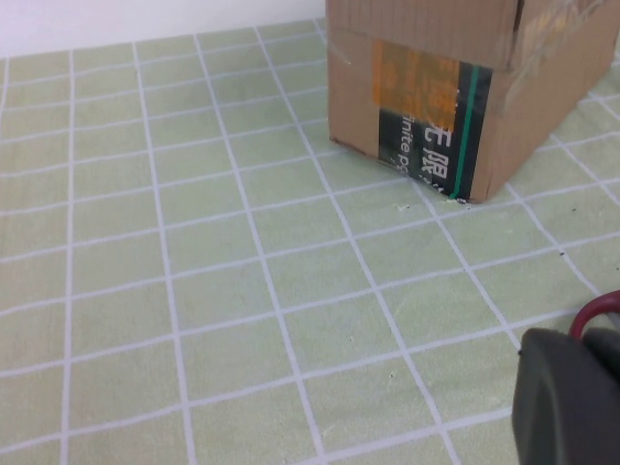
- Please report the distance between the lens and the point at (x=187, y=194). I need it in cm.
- Looks like 38.7 centimetres.
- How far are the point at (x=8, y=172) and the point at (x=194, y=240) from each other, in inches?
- Looks like 5.6 inches.
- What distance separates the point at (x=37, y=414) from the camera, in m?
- Maybe 0.278 metres.
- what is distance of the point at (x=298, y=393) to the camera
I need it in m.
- 0.278 metres or so.
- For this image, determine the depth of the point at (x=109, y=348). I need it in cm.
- The camera is 30.3 centimetres from the point at (x=109, y=348).
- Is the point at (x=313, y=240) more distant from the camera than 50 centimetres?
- No.
